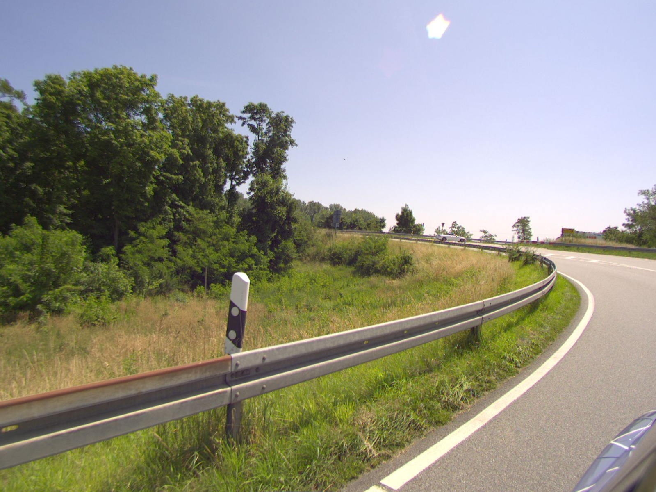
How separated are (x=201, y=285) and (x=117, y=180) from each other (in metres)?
10.3

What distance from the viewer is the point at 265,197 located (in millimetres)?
35836

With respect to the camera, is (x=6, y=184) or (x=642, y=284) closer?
(x=642, y=284)

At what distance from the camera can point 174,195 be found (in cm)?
3342

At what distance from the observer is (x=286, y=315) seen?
2396cm

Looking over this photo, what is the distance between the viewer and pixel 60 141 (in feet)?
92.0

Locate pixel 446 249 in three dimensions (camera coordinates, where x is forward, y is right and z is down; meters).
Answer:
(38.49, 10.85, 0.29)

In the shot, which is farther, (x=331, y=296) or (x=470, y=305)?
(x=331, y=296)

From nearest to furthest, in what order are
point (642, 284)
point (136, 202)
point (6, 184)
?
point (642, 284) → point (136, 202) → point (6, 184)

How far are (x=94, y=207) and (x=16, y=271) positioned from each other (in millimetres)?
12569

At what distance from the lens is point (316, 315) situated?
74.8 ft

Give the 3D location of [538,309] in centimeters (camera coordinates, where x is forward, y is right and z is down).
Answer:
(860, 423, 124)

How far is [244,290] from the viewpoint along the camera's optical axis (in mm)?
32376

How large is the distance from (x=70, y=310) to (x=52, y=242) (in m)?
3.84

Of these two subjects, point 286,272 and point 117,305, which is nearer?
point 117,305

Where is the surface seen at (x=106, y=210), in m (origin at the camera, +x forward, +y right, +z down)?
(30.28, -17.13, -2.64)

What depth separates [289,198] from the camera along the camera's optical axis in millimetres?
37711

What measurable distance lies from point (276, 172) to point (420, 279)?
1649cm

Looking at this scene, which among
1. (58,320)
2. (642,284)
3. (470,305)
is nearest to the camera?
(470,305)

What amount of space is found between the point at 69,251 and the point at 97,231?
31.7ft

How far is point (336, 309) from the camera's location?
2575cm

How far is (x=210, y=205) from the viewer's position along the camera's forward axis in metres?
38.8

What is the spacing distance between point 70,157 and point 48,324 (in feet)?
50.4
